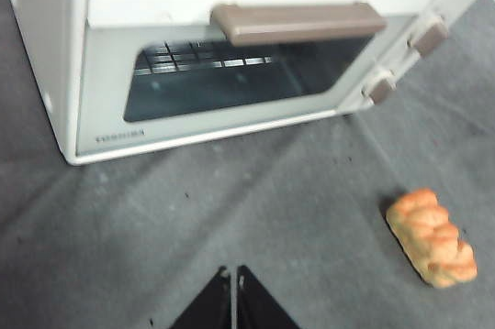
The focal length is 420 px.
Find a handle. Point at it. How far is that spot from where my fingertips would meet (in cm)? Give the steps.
Where the fingertips would meet: at (234, 263), depth ≈ 13.3 cm
Handle: at (298, 23), depth ≈ 26.7 cm
Forward = object depth − fingertip depth = 26.7 − 13.3 = 13.4 cm
Right of the fingertips ≈ 4.1 cm
Down from the fingertips ≈ -12.7 cm
Straight-line distance = √(forward² + right² + down²) = √(13.4² + 4.1² + (-12.7)²) = 18.9 cm
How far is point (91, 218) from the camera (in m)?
0.36
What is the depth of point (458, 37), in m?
0.76
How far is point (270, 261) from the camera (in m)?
0.40
